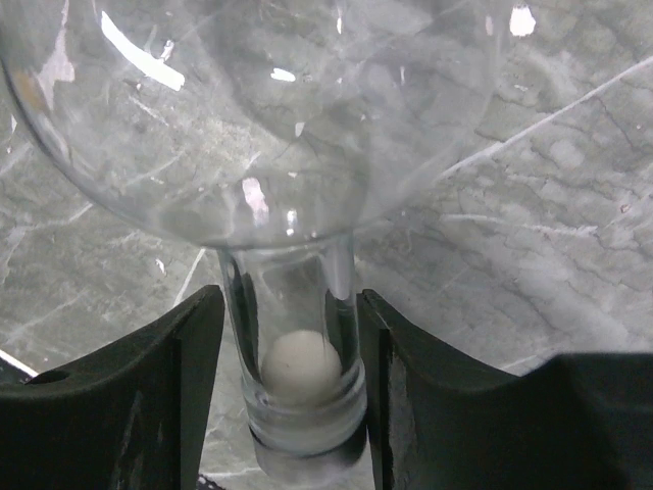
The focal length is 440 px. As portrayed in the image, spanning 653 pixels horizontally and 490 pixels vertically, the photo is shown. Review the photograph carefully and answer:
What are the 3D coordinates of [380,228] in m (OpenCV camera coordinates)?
(0.018, -0.006, 0.149)

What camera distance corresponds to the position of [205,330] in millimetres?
125

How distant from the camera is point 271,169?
144 mm

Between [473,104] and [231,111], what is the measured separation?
2.89 inches

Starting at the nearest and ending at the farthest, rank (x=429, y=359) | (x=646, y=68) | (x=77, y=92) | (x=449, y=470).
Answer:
(x=449, y=470)
(x=429, y=359)
(x=646, y=68)
(x=77, y=92)

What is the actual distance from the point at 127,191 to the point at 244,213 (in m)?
0.043

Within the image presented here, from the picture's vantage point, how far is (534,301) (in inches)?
6.02

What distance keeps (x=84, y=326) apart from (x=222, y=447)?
83 mm

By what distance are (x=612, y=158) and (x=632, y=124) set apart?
0.010m

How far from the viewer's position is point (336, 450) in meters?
0.128

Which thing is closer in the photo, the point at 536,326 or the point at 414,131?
the point at 414,131

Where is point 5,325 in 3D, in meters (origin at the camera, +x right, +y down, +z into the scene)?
(-0.143, 0.036, 0.189)

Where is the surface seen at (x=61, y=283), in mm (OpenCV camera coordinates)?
(-108, 16, 175)

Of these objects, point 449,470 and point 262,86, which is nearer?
point 449,470

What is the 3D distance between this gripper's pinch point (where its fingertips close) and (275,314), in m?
0.008

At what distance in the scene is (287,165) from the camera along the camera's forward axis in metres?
0.143

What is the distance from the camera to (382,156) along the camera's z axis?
0.139 m

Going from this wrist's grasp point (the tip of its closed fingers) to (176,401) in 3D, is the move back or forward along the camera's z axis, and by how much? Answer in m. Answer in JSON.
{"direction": "back", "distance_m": 0.051}

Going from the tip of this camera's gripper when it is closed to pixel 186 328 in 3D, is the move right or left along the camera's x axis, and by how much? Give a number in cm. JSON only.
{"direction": "left", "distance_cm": 2.1}

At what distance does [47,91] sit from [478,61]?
0.138 metres

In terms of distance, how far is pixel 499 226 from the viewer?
0.472 ft

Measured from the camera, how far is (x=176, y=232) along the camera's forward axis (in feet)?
0.519

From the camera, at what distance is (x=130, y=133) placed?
0.145 meters

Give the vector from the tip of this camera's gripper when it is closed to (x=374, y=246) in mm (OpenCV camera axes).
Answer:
(29, -17, 3)

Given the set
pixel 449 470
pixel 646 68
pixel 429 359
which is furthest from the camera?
pixel 646 68

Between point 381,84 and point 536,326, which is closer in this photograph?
point 381,84

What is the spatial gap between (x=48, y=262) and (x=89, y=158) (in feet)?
0.170
